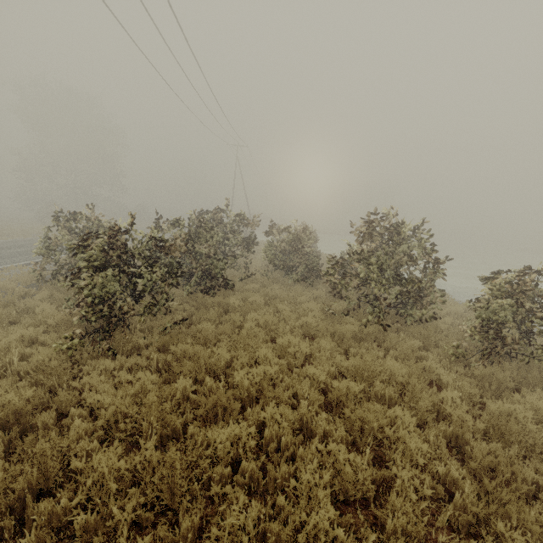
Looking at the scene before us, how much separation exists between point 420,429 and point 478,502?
141cm

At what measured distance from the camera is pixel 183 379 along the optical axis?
4.96 m

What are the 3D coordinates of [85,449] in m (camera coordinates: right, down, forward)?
(-2.54, 2.42, 3.70)

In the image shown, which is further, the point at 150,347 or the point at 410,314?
the point at 410,314

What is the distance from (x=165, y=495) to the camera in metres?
3.19

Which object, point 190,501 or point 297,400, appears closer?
point 190,501

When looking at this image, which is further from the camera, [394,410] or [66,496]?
[394,410]

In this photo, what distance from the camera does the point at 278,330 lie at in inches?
297

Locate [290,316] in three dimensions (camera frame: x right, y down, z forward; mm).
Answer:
(630, 1497, 8953)

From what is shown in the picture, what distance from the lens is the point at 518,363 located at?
257 inches

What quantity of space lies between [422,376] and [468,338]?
11.2 feet

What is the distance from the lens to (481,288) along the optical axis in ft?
59.2

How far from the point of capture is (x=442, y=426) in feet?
14.8

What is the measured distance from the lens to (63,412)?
4.59 m

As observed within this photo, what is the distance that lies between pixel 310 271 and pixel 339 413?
8.20 m

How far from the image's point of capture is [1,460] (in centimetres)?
342

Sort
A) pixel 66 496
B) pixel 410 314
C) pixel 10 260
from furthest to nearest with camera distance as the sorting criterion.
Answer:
pixel 10 260 > pixel 410 314 > pixel 66 496

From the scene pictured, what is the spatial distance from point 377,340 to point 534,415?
359 centimetres

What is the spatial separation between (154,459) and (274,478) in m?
1.54

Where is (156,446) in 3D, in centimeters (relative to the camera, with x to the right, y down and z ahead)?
(-174, 265, 411)

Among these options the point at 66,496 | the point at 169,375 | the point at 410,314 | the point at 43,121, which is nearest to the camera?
the point at 66,496

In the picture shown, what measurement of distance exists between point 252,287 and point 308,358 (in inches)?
205
